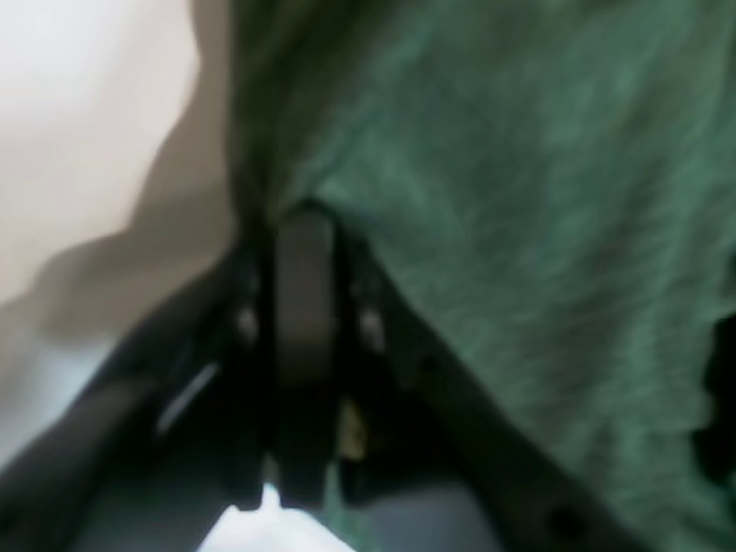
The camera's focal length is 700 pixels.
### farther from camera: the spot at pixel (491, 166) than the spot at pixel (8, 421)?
Yes.

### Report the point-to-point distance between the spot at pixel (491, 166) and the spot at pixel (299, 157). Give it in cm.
4.0 cm or so.

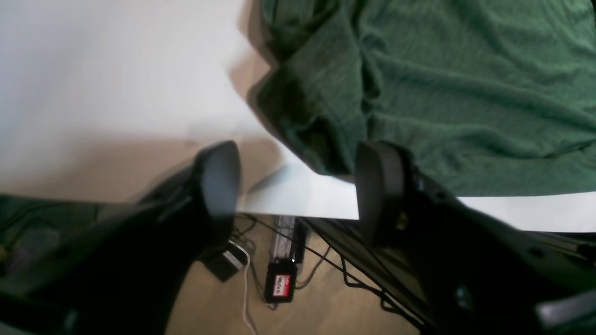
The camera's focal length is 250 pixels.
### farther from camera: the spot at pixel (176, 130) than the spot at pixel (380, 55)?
No.

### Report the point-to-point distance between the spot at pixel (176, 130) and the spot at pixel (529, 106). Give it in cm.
26.8 cm or so.

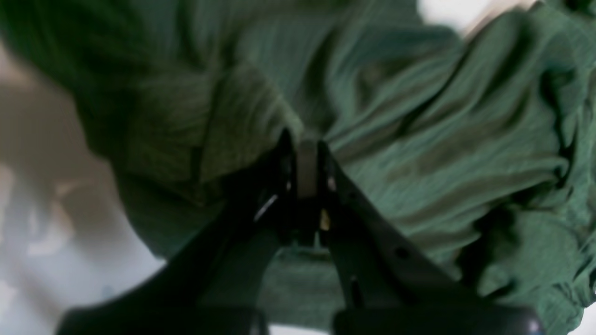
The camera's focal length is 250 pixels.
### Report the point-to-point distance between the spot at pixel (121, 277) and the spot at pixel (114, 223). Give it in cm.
2.7 cm or so.

